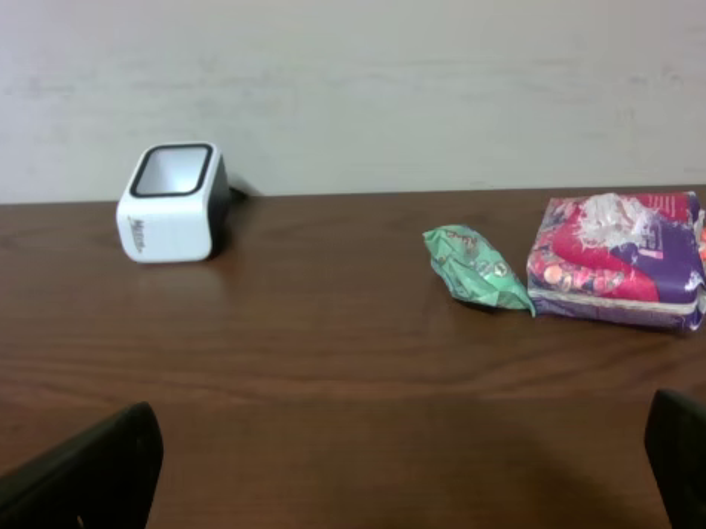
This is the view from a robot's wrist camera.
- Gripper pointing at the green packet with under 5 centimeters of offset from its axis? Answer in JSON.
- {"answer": false}
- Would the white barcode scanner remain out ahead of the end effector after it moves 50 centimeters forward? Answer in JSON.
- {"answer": false}
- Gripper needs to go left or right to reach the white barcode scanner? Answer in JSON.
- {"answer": "left"}
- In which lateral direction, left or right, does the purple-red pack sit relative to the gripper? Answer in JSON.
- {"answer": "right"}
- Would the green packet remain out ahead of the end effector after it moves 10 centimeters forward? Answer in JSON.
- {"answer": true}
